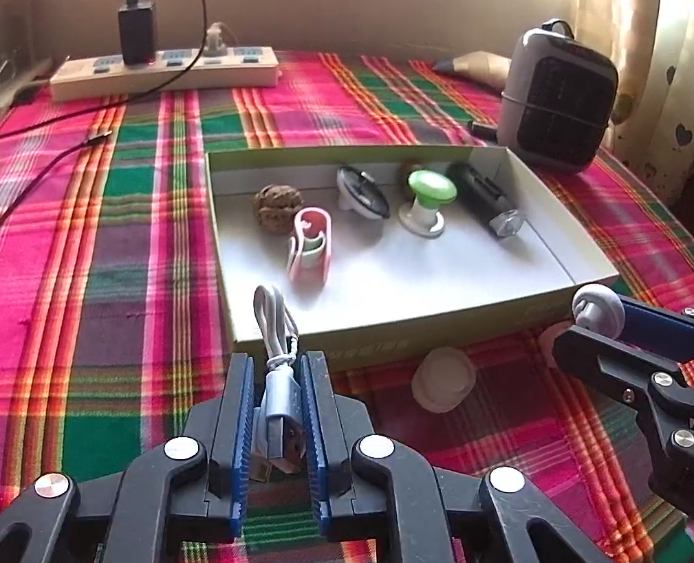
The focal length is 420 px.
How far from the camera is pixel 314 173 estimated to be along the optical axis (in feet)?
0.924

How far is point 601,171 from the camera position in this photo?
436mm

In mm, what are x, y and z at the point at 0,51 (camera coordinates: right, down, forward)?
(-424, -291, 339)

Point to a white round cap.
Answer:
(443, 378)

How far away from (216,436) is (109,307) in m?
0.154

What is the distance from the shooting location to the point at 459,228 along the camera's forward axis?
29.2 centimetres

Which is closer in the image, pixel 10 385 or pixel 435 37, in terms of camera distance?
pixel 10 385

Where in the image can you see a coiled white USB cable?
(278, 340)

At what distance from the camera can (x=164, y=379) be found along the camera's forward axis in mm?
179

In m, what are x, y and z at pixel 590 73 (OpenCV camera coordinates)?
(0.236, -0.184, 0.314)

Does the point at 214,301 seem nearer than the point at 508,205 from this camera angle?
Yes

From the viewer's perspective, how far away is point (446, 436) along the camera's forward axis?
0.611 ft

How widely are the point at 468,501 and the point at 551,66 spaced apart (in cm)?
37.6

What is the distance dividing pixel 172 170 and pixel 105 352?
157mm

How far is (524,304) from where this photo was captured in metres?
0.208

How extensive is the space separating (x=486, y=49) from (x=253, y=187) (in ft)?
1.941

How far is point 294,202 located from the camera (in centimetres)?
24.5

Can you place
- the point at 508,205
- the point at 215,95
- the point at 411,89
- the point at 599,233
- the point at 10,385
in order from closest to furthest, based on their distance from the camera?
the point at 10,385
the point at 508,205
the point at 599,233
the point at 215,95
the point at 411,89

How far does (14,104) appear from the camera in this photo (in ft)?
1.124
